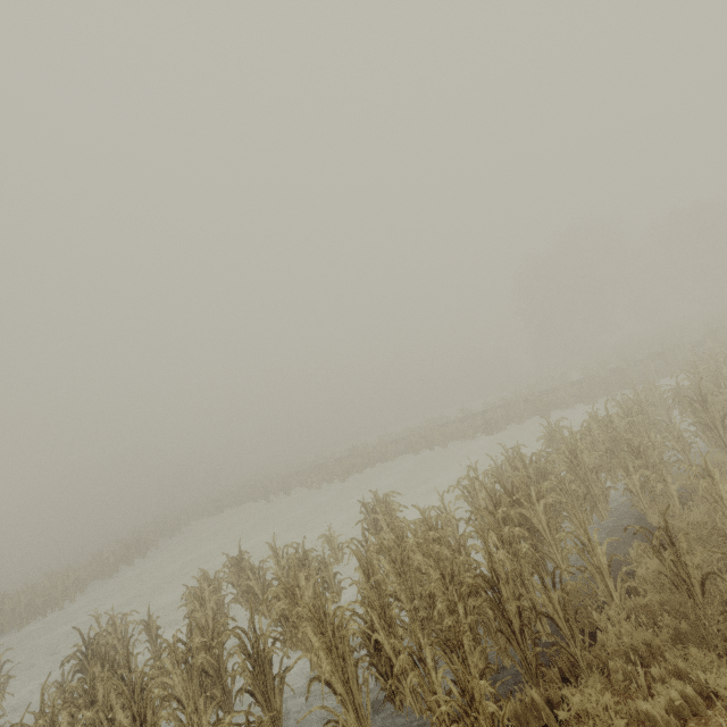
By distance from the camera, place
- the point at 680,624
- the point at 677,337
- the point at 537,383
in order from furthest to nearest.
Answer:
1. the point at 537,383
2. the point at 677,337
3. the point at 680,624

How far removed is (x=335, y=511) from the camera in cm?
1953

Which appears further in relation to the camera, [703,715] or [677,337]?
[677,337]

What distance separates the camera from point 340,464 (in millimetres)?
27391

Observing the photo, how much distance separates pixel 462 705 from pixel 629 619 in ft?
10.1

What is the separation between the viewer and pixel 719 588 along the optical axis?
4.88 metres

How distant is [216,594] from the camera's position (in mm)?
9445

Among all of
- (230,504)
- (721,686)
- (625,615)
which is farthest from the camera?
(230,504)

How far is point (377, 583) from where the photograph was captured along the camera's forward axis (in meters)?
6.51

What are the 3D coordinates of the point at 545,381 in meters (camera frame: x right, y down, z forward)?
(14.78, 1.43, 29.47)

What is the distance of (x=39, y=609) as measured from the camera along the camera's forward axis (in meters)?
20.9

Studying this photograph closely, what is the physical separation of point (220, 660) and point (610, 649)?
628 cm

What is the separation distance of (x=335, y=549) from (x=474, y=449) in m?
13.2

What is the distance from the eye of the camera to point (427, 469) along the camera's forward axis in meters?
21.3

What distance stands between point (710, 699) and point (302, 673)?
6172mm

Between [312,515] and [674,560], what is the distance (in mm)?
18920

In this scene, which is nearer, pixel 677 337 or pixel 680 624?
pixel 680 624

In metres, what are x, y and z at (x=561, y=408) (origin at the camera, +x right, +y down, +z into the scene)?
(11.81, 2.67, 21.66)

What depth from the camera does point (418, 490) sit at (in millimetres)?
17469
